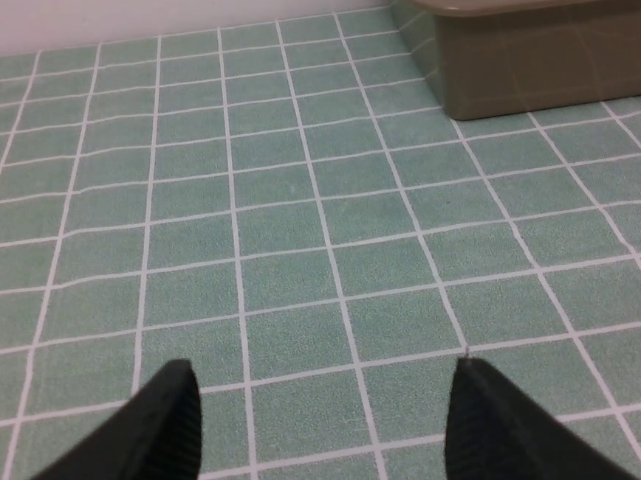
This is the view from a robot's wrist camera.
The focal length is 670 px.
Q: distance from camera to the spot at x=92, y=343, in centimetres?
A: 30.6
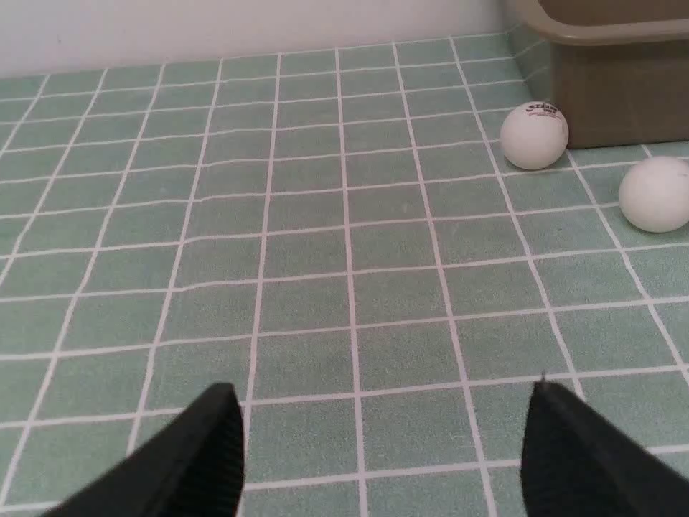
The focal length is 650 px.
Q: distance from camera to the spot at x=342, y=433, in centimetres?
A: 27.0
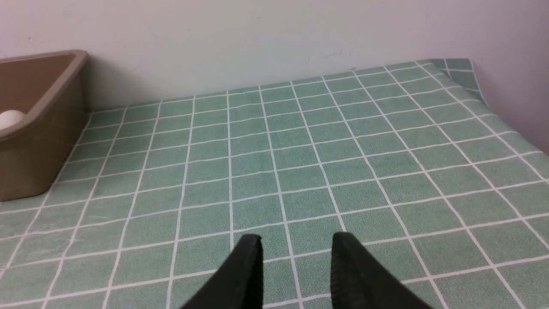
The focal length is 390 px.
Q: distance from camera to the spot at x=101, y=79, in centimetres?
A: 54.8
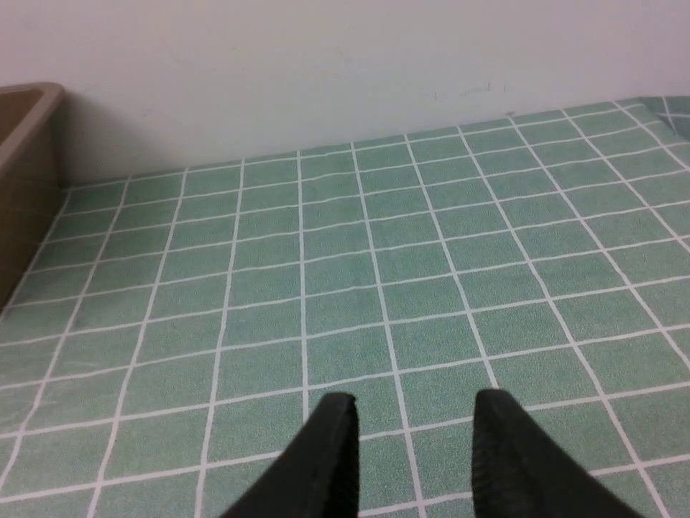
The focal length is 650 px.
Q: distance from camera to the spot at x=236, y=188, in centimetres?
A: 54.0
